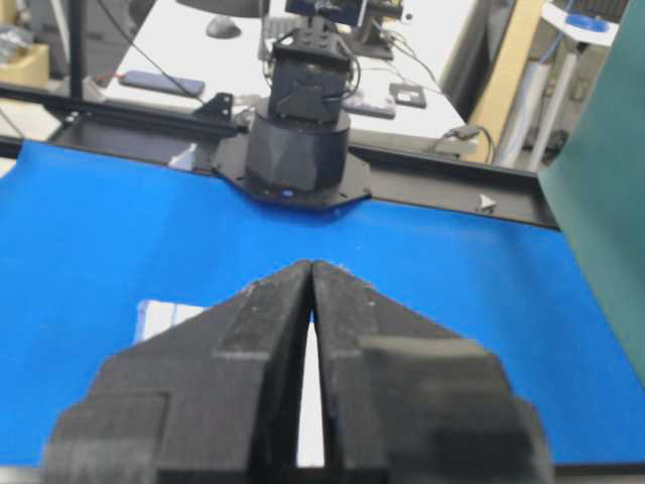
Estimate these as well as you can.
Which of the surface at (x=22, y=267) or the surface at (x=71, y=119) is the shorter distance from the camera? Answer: the surface at (x=22, y=267)
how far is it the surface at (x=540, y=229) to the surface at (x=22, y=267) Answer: 0.556 meters
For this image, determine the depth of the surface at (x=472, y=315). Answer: 0.623 meters
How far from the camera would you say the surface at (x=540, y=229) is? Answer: 0.767 meters
